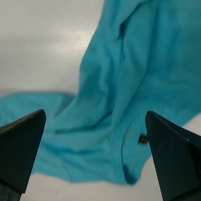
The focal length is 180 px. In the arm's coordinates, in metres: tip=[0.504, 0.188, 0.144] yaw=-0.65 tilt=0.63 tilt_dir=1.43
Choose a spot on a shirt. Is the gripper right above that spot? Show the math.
Shirt: at (141, 75)
Where the gripper would land: (126, 79)
Gap right in the image ≈ 0.022 m
Gap up in the image ≈ 0.008 m
Image right, in the arm's axes = (cos(yaw), sin(yaw)) = (cos(-0.65), sin(-0.65)) = (0.796, -0.605)
Image up, in the arm's axes = (-sin(yaw), cos(yaw)) = (0.605, 0.796)
Move = gap right × image right + gap up × image up = 0.022 × (0.796, -0.605) + 0.008 × (0.605, 0.796) = (0.022, -0.007) m
Target = tip + move = (0.504, 0.188) + (0.022, -0.007) = (0.526, 0.181) m
Distance to move = √(0.022² + (-0.007)²) = 0.023 m
Lined up (within 0.02 m)? 0.023 ≥ 0.02, so no
